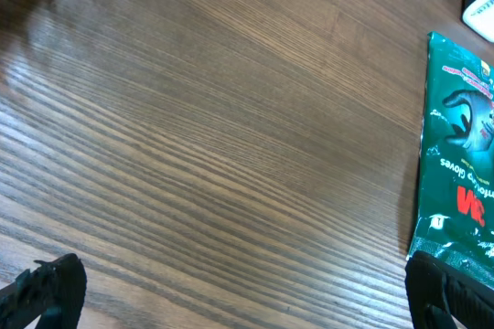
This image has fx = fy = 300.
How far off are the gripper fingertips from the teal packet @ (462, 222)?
32.0cm

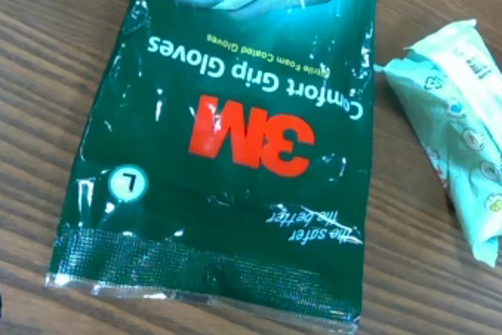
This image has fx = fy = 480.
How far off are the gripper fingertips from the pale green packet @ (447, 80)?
19.2cm

